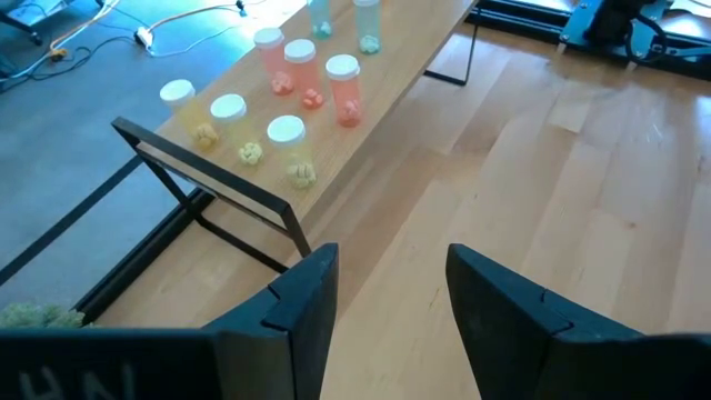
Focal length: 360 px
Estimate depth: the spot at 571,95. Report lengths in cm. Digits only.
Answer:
55.1
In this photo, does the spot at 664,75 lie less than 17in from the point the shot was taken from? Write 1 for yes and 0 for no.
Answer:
0
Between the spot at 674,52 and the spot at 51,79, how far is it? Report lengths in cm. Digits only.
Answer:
245.4
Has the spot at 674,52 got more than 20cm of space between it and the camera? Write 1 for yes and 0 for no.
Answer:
1
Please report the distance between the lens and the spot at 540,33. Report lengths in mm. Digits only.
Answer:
624
